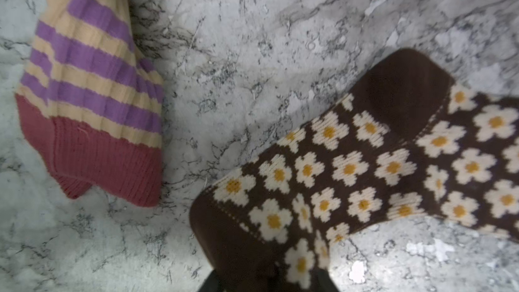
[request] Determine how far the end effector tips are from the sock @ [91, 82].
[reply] Approximately 12.8 cm.
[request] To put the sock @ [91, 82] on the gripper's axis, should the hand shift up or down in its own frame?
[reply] Up.
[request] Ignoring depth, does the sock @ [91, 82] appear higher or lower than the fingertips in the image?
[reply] Higher.
